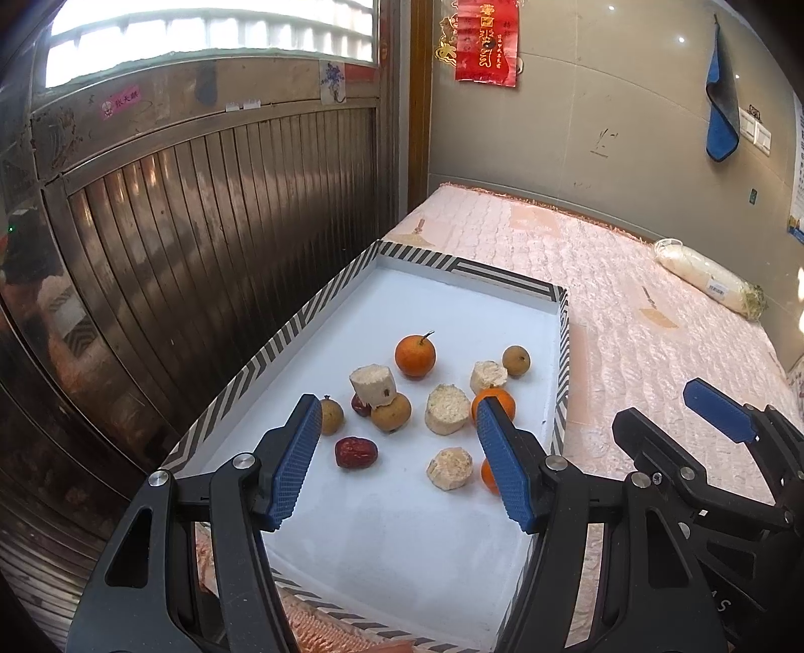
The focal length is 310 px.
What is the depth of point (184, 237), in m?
0.273
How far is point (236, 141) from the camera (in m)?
0.290
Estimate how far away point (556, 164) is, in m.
0.650
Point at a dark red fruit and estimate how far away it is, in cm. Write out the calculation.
Pixel: (353, 452)
Endpoints: (334, 452), (378, 452)
Apparent span = 378 - 334 = 44 px
True span ≈ 2.8 cm
Distance from the camera = focal length · true span / apparent span = 310 · 2.8 / 44 = 19.7 cm
